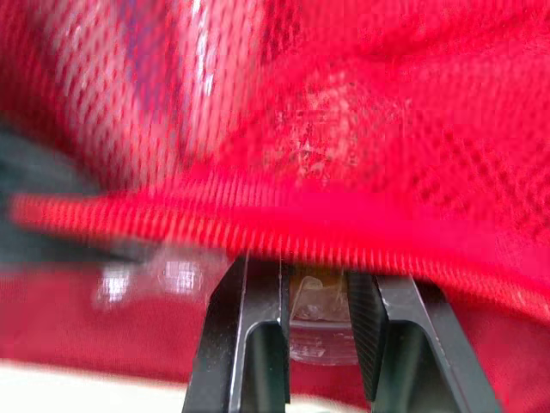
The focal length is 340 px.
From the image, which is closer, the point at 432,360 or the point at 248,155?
the point at 432,360

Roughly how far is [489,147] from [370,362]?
0.212ft

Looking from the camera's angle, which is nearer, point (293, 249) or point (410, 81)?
point (293, 249)

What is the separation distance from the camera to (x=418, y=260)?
0.225ft

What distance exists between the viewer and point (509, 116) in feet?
0.301

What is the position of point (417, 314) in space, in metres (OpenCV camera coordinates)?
(0.026, 0.020, 0.061)

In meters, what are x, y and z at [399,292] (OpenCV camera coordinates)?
(0.024, 0.016, 0.064)

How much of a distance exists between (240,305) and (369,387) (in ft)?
0.109

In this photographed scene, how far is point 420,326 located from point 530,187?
59 mm

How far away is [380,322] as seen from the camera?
63 mm

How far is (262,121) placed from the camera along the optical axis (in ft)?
0.279

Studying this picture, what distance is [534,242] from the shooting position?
0.269ft

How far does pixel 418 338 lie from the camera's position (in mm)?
60

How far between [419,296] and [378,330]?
0.034 ft

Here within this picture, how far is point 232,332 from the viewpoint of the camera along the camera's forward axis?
60 millimetres

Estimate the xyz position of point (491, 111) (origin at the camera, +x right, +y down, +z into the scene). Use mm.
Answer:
(60, -27, 92)

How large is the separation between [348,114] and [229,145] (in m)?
0.033

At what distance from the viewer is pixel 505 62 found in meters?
0.095

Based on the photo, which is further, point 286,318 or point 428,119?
point 428,119

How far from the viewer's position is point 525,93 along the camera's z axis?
0.092 m
